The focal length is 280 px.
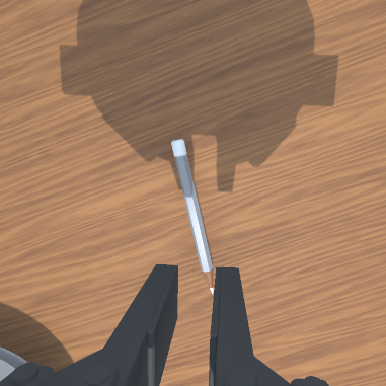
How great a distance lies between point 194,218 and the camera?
196 millimetres

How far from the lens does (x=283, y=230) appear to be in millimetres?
196

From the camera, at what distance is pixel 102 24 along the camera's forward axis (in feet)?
0.61

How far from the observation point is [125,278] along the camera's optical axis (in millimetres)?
223

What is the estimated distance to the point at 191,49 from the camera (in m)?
0.18

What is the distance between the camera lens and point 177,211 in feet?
0.67

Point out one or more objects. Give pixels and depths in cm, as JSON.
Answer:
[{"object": "pencil", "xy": [193, 210], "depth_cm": 19.5}]

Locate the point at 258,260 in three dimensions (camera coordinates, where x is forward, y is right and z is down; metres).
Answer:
(0.204, 0.049, 0.049)

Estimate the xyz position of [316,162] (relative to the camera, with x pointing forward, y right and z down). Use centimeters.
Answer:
(18.3, 8.5, -2.1)

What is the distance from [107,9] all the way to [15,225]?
16.9cm

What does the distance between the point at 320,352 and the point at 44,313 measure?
0.22m

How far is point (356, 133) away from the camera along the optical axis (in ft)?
0.57

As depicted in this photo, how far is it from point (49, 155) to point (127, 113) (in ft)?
0.21

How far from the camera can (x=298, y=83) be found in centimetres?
17.4
